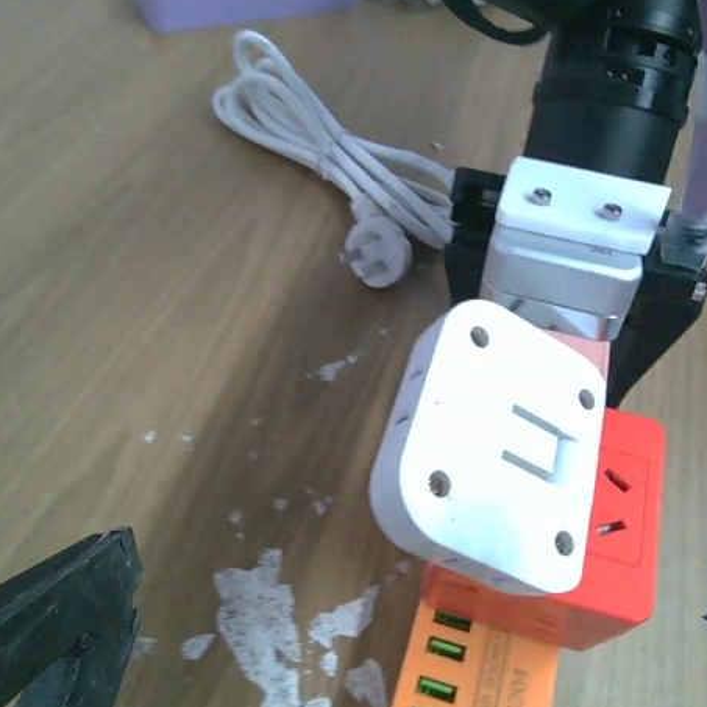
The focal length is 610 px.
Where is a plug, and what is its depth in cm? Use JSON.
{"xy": [484, 472], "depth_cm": 13.7}
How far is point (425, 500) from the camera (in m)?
0.127
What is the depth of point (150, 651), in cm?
21.1
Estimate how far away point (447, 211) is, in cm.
34.3
